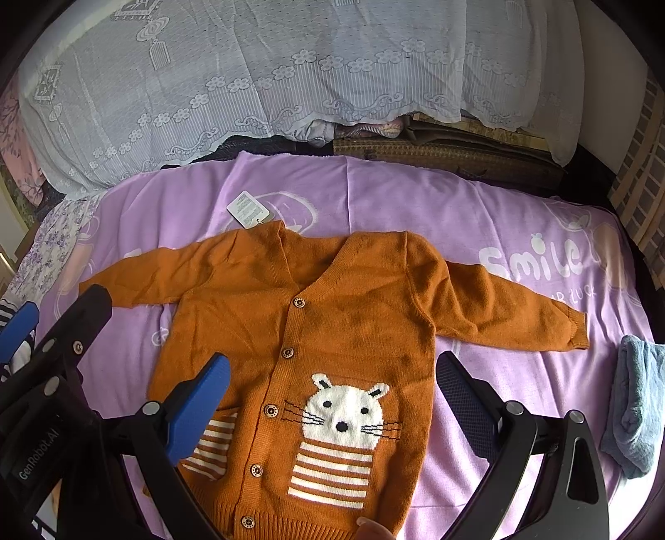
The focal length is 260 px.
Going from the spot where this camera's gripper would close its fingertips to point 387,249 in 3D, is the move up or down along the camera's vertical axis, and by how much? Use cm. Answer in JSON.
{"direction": "up", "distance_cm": 7.7}

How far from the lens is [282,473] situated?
171 millimetres

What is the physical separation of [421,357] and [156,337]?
31.4 centimetres

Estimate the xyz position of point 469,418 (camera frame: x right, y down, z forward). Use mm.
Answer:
(51, 51, 76)

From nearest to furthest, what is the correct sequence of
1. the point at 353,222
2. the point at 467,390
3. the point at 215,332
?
the point at 467,390
the point at 215,332
the point at 353,222

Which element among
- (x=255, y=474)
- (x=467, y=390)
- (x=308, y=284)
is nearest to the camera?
(x=467, y=390)

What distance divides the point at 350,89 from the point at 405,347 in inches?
19.64

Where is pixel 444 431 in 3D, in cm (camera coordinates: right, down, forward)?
(10.4, 14.0, 19.3)

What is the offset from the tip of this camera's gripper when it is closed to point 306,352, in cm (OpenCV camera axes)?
(-2.8, 3.4, 11.5)

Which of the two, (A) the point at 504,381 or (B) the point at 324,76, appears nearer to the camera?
(A) the point at 504,381

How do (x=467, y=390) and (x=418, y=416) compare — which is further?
(x=418, y=416)

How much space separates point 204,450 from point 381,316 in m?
0.232

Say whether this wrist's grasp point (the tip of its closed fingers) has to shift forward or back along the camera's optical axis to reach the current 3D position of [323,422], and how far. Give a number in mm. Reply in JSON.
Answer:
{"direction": "forward", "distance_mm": 70}

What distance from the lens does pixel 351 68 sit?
382 mm

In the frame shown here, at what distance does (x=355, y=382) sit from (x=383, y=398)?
1.20 inches

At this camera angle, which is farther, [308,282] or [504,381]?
[308,282]

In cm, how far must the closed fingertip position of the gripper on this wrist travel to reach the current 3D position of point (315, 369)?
11.4

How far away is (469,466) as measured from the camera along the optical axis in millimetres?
170

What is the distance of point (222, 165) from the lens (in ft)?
1.551

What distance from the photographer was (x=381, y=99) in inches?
16.93

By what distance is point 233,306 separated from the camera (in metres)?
0.279

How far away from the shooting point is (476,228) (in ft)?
1.105

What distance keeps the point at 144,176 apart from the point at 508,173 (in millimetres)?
966

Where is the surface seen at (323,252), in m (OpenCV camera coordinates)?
(-0.013, -0.038, 0.326)

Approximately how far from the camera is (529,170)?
1.640ft

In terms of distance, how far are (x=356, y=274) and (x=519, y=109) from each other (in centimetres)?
59.0

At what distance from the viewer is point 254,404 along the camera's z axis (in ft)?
0.669
